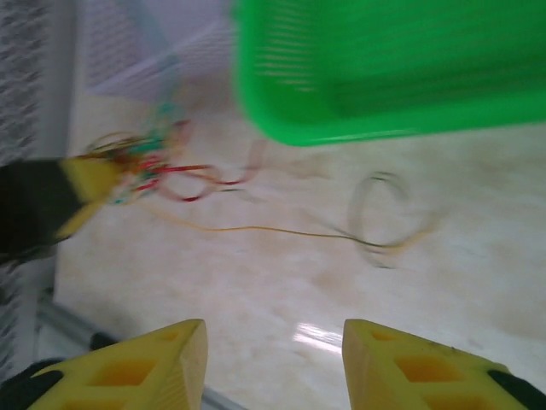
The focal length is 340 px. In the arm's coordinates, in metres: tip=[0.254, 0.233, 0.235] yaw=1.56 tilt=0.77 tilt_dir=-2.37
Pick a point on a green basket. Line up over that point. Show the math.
Green basket: pixel (334, 70)
Spot straight below the gripper: (426, 265)
Gap right in the picture ~ -0.075 m
Gap up in the picture ~ 0.184 m
Picture right, in the arm's axes = (cos(yaw), sin(yaw)) = (cos(1.56), sin(1.56)) = (0.011, 1.000)
Picture up, in the arm's axes = (-sin(yaw), cos(yaw)) = (-1.000, 0.011)
Move = gap right * picture right + gap up * picture up = -0.075 * (0.011, 1.000) + 0.184 * (-1.000, 0.011) = (-0.185, -0.073) m
Target = tip + move = (0.254, 0.233) + (-0.185, -0.073) = (0.069, 0.160) m
Distance to move = sqrt((-0.185)**2 + (-0.073)**2) = 0.199 m
Lined up before the move (within 0.02 m)? 0.199 >= 0.02, so no
